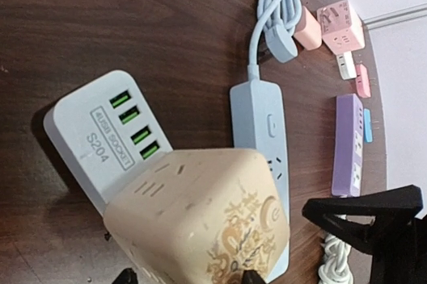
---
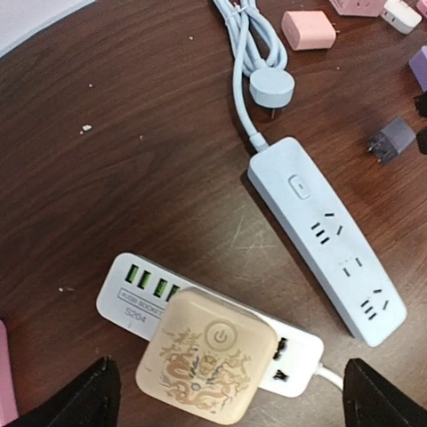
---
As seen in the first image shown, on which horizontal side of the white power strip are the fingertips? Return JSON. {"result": "right"}
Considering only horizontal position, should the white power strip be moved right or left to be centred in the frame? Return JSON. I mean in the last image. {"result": "left"}
